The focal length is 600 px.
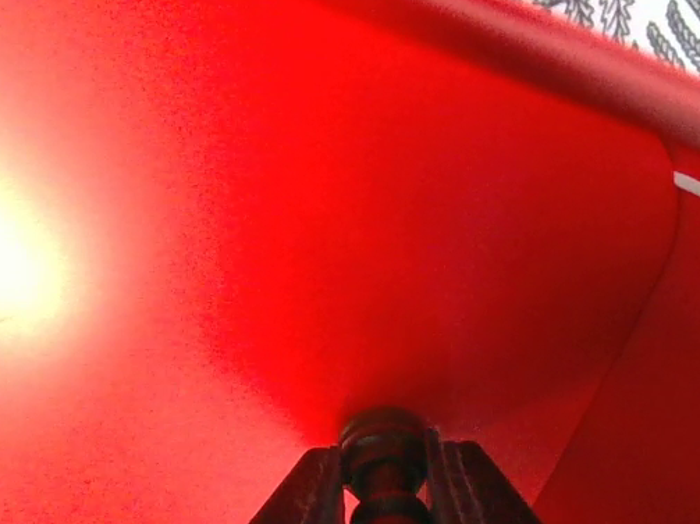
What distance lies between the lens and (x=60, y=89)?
0.08 metres

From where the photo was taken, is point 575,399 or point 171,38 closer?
point 171,38

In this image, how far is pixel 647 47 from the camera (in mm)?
82

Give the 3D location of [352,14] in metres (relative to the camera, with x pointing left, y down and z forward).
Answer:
(0.000, -0.031, 0.075)

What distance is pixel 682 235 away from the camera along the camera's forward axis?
91mm

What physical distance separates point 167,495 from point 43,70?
70mm

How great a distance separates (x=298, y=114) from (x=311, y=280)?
0.079 ft

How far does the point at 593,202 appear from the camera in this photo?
0.09 m

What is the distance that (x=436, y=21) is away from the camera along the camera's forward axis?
0.08 metres

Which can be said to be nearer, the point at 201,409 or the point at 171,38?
the point at 171,38

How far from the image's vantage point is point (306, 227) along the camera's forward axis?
0.09m

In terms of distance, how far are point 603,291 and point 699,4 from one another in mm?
44

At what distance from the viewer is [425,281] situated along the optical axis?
91 mm

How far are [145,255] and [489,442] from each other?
0.218 ft

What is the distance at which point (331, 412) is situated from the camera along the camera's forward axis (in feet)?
0.33

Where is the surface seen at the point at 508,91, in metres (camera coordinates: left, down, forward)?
(-0.022, -0.024, 0.081)

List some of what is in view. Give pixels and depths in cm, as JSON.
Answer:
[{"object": "red tray floor", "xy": [209, 248], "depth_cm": 8.6}]
